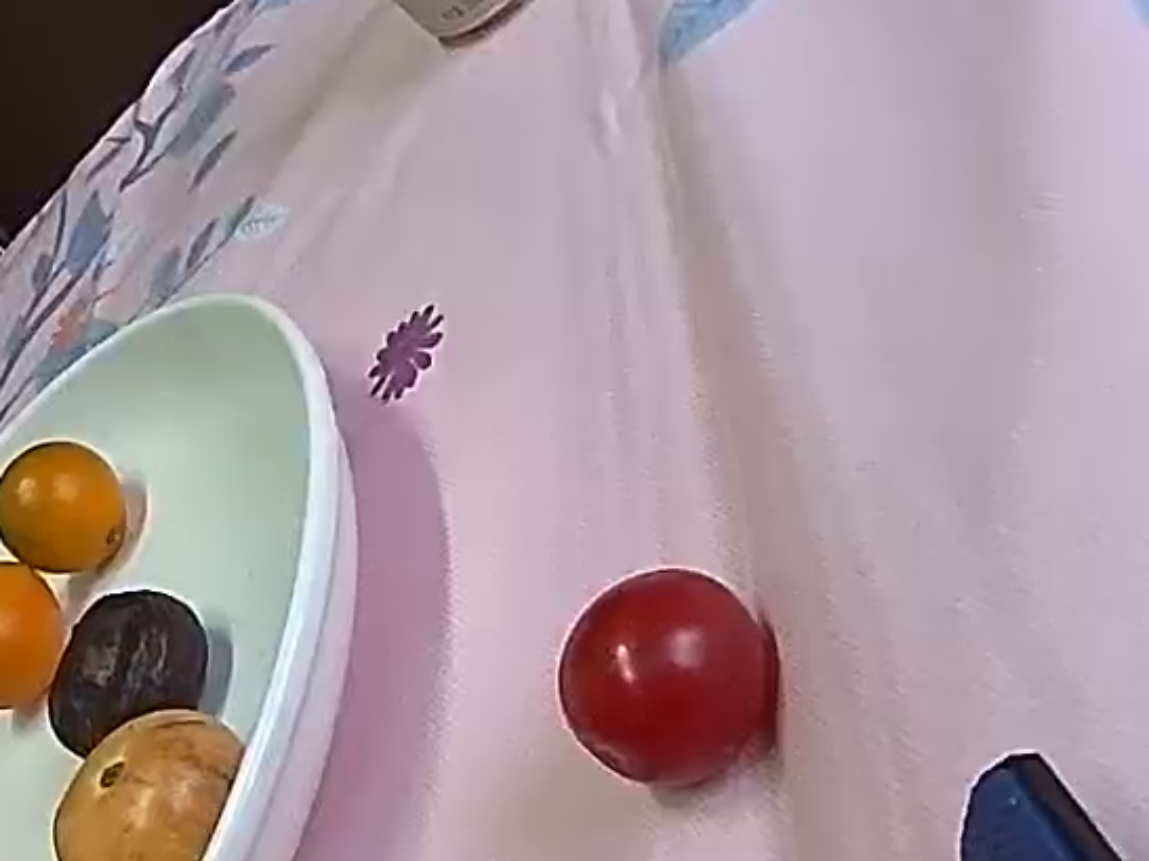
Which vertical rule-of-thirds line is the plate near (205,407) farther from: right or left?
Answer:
Right.
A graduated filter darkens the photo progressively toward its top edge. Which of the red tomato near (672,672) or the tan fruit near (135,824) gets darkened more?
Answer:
The red tomato.
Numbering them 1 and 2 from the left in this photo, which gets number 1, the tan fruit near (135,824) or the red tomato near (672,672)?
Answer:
The tan fruit.
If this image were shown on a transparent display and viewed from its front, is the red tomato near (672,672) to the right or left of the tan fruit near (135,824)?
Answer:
Right.
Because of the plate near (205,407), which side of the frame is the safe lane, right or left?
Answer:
Right.
